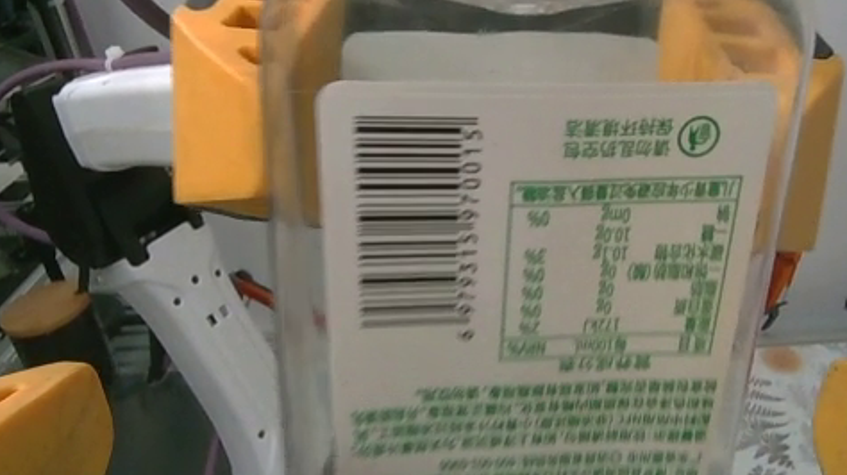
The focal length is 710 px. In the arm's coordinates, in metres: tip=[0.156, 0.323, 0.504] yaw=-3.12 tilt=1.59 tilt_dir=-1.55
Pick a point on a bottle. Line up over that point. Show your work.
Bottle: pixel (547, 306)
Going straight down, the gripper lands at: (461, 397)
Gap right in the picture ≈ 0.012 m
Gap up in the picture ≈ 0.000 m
Picture right, in the arm's axes = (cos(yaw), sin(yaw)) = (cos(-3.12), sin(-3.12)) = (-1.000, -0.022)
Picture up, in the arm's axes = (-sin(yaw), cos(yaw)) = (0.022, -1.000)
Move = gap right * picture right + gap up * picture up = 0.012 * (-1.000, -0.022) + 0.000 * (0.022, -1.000) = (-0.012, 0.000) m
New position = tip + move = (0.156, 0.323) + (-0.012, 0.000) = (0.144, 0.323) m
Distance to move = sqrt((-0.012)^2 + 0.000^2) = 0.012 m
Lined up before the move (within 0.02 m)? 0.012 < 0.02, so yes
